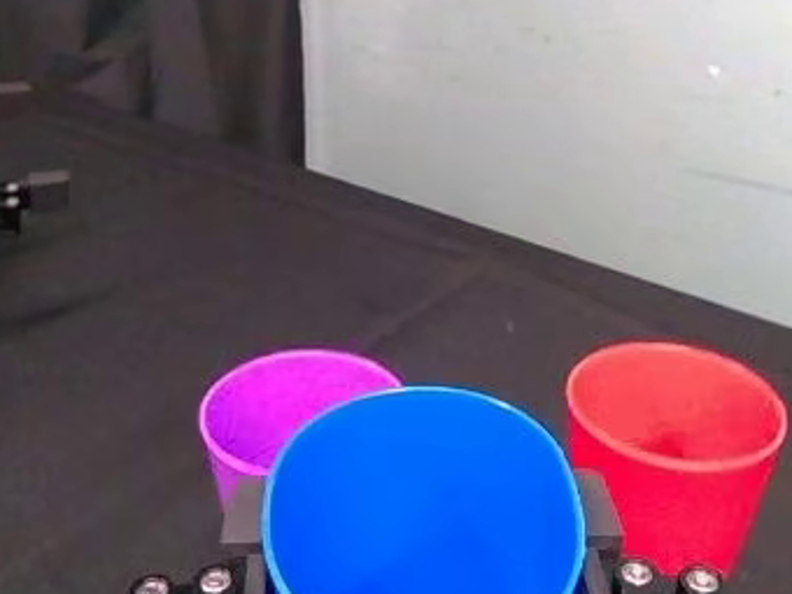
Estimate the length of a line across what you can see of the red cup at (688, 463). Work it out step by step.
Real size ≈ 5.8 cm
Edge pixels: (569, 420), (764, 491)
Size in the image = √((764 − 569)² + (491 − 420)²) = 208 px
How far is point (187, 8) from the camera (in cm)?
96.3
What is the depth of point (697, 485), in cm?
25.2
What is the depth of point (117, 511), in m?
0.355
